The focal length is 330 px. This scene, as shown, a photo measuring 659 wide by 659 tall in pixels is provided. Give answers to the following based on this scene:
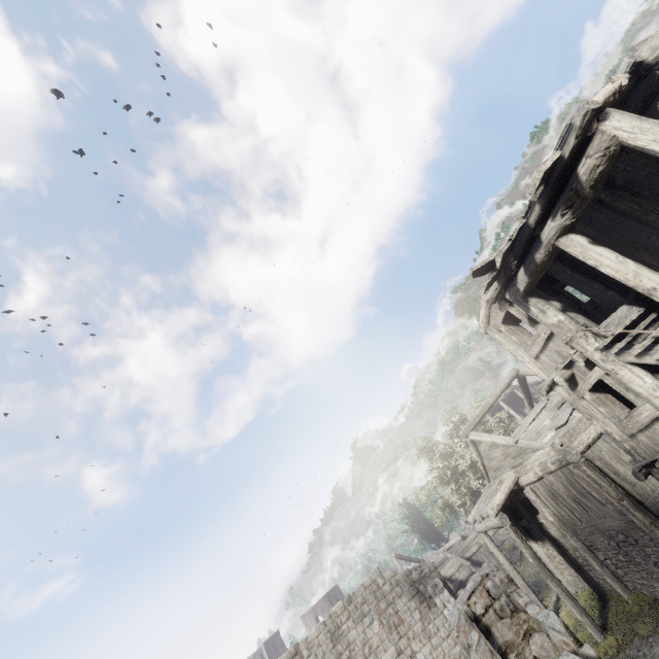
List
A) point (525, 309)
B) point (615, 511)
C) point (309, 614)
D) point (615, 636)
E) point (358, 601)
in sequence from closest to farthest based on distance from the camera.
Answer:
point (525, 309) < point (615, 511) < point (615, 636) < point (358, 601) < point (309, 614)

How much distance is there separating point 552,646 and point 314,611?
66.4 m

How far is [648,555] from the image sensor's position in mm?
11312

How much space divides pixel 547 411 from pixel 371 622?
550 inches

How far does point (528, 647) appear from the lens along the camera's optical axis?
558 cm

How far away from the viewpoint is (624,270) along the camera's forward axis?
6.48 meters

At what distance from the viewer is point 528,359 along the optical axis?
10.3 metres

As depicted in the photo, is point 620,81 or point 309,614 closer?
point 620,81

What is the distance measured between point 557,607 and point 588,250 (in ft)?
66.9

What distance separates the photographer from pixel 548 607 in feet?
60.3

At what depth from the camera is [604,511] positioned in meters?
11.9

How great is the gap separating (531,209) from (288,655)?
22.3 meters

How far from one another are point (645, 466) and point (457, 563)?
26.7 metres

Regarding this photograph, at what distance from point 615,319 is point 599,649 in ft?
43.2

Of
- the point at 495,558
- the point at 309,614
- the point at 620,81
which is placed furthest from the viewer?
the point at 309,614

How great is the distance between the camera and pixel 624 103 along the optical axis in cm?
680

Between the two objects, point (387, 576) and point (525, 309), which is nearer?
point (525, 309)

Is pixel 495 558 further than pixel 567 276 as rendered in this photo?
Yes

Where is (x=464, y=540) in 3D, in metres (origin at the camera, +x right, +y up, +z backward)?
(14.45, -22.47, -35.16)

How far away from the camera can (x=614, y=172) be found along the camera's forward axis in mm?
7598

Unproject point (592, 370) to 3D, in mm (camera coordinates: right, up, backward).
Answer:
(6756, -1044, -8461)

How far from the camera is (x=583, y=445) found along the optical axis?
12.2 meters

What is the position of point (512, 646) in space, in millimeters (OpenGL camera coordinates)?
(3144, -5447, -5668)
